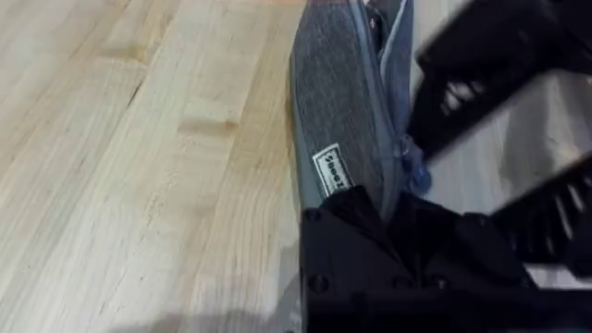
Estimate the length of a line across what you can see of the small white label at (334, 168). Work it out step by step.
True size ~ 1.9 cm
Edges: (318, 174), (344, 165)
Size in the image = sqrt((344 - 318)**2 + (174 - 165)**2) = 28 px
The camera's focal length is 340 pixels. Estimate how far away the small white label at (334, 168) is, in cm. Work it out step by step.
Depth = focal length * true size / size in the image = 340 * 1.9 / 28 = 23.1 cm
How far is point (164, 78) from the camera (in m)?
0.292
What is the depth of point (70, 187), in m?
0.237
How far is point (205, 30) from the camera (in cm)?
32.6
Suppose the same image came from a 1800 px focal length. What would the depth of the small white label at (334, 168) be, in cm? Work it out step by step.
Depth = focal length * true size / size in the image = 1800 * 1.9 / 28 = 122.1 cm
